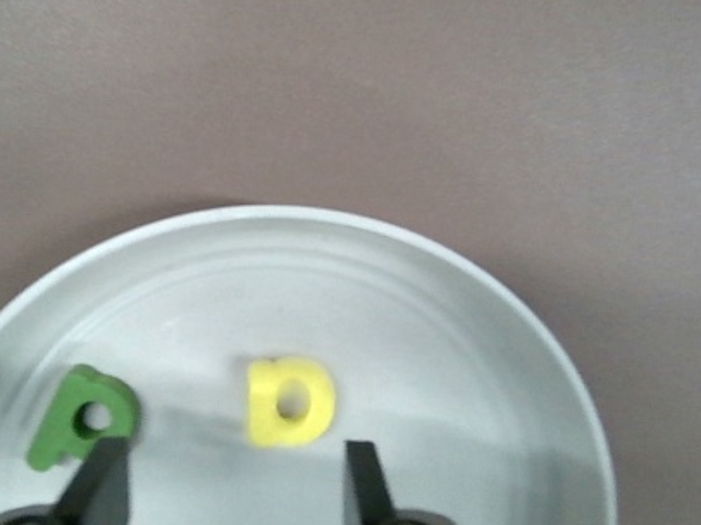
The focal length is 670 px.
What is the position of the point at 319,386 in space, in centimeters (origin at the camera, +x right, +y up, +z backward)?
(-0.9, -3.6, -19.3)

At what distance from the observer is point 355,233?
17.9 cm

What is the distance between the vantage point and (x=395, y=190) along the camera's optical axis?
198 mm

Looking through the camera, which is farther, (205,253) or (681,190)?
(681,190)

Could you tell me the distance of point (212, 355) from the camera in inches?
7.54

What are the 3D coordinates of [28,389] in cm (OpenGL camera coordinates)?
(-9.0, -3.6, -17.9)

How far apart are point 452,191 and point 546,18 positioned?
2.23 inches

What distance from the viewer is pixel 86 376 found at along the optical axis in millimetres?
183

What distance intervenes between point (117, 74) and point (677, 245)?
0.17 meters

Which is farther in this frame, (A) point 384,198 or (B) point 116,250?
(A) point 384,198

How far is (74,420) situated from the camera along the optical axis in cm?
18.5

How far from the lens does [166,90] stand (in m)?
0.18

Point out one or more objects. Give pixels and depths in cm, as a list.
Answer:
- beige plate (452, 284): 18.6 cm

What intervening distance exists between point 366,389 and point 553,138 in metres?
0.09

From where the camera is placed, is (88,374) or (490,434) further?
(490,434)

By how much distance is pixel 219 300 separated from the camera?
0.616 feet

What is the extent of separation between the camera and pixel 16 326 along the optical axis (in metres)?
0.17

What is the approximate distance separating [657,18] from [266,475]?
17.8cm
